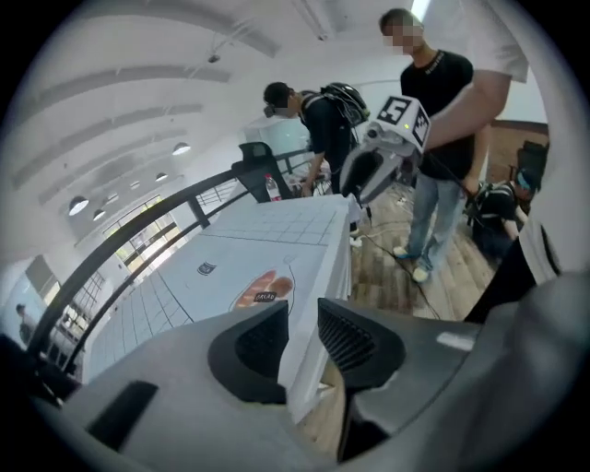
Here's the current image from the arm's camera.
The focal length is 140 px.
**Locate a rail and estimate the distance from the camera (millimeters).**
(192, 192), 745 millimeters

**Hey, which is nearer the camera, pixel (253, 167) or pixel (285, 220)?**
pixel (285, 220)

